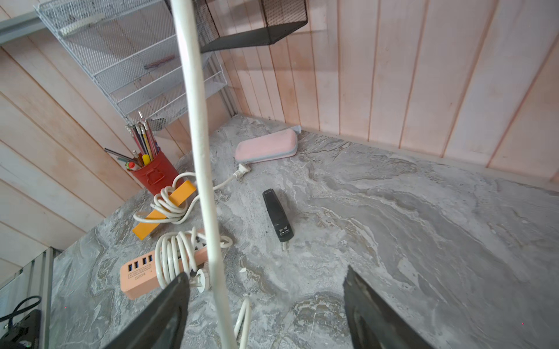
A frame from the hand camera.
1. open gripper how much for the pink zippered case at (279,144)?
It measures about 70 millimetres.
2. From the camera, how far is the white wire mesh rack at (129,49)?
I'd say 560 millimetres.
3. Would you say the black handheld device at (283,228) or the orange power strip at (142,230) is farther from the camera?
The orange power strip lies farther out.
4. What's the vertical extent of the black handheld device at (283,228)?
I'd say 44 millimetres.
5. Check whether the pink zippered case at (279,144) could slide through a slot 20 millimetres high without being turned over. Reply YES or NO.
NO.
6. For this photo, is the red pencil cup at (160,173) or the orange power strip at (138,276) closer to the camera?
The orange power strip sits closer.
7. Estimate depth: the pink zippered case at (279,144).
Somewhere near 505 millimetres.
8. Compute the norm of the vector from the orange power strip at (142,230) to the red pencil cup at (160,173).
I'd say 141 millimetres.
